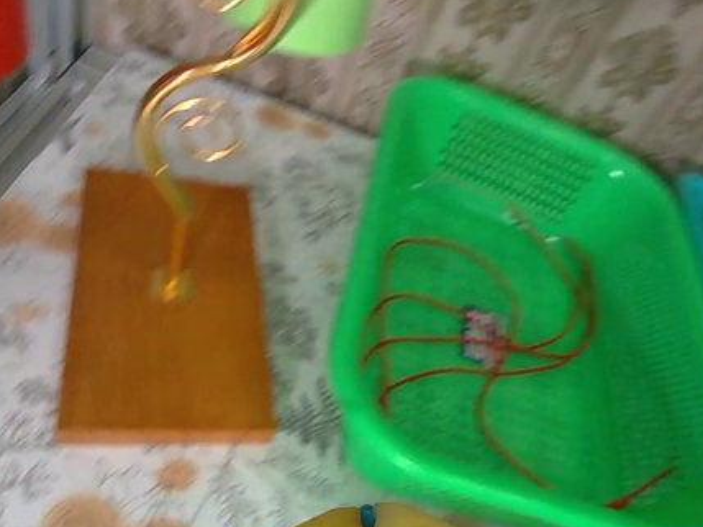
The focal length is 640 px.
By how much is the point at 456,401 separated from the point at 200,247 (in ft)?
0.686

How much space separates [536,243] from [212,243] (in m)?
0.310

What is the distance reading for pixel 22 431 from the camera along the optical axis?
13.39 inches

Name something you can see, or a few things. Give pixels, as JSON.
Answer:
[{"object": "gold wire stand", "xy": [199, 110]}]

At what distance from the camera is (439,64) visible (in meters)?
0.596

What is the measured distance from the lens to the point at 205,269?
435 mm

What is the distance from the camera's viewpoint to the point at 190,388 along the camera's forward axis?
37.1cm

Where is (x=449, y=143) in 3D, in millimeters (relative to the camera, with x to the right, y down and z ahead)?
(88, -107, 578)

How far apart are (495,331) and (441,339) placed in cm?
5.3

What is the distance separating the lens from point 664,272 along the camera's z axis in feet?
1.639

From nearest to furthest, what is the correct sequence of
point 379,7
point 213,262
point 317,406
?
point 317,406
point 213,262
point 379,7

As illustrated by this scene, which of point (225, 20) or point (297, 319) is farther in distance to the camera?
point (225, 20)

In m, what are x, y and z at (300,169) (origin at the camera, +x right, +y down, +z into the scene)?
(-0.045, -0.082, 0.570)

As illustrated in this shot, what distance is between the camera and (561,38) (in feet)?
1.849

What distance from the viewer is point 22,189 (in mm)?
453

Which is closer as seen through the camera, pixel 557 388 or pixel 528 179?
pixel 557 388

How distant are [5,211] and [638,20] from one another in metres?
0.515

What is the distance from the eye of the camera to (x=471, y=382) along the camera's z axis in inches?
18.15
